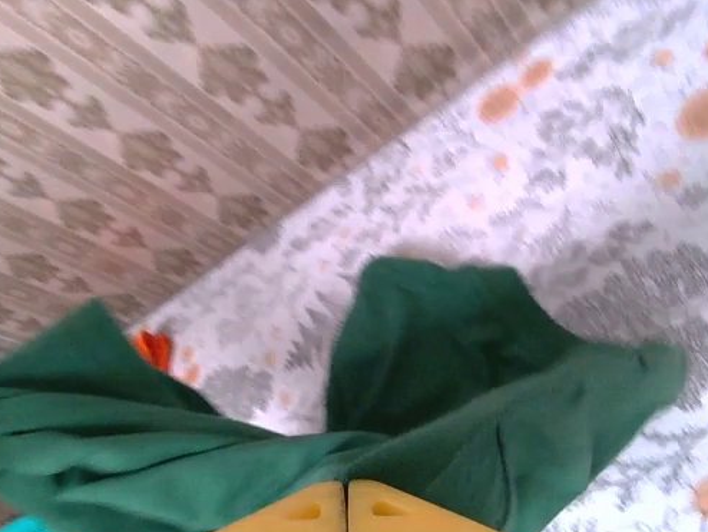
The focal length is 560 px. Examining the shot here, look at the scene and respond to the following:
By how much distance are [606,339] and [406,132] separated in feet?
1.05

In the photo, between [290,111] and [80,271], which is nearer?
[290,111]

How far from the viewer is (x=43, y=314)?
84.5cm

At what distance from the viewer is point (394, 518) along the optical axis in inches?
2.96

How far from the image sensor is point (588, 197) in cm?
42.2

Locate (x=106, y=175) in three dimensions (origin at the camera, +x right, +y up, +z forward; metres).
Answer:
(-0.287, 0.105, 0.645)

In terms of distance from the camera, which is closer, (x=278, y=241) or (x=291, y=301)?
(x=291, y=301)

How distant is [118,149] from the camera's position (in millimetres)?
618

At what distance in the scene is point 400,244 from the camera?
0.53 m

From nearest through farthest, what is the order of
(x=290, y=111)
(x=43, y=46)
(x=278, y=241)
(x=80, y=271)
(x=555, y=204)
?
1. (x=555, y=204)
2. (x=43, y=46)
3. (x=290, y=111)
4. (x=278, y=241)
5. (x=80, y=271)

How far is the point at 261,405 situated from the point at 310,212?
0.23 metres

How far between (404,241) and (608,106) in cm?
20.0

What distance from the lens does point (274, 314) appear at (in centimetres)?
61.3

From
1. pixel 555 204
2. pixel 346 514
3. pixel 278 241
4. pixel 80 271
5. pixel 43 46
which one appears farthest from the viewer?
pixel 80 271

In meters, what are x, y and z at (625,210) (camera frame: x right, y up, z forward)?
(0.191, 0.039, 0.399)

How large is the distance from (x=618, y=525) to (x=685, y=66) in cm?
32.3

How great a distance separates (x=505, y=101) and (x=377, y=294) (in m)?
0.21

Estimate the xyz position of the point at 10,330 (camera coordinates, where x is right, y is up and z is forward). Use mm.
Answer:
(-550, -103, 871)

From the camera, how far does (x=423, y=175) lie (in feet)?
1.81

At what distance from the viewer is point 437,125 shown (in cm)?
56.9

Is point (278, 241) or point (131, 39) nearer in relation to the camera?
point (131, 39)

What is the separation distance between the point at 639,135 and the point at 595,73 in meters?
0.08

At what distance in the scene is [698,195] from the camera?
1.211 feet
